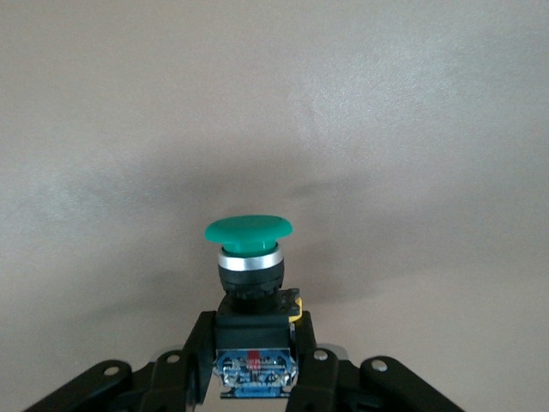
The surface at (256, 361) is eight centimetres above the work surface.
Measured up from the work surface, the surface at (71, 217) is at zero centimetres.
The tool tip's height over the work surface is five centimetres.
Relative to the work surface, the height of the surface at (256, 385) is eight centimetres.
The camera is twenty centimetres above the work surface.
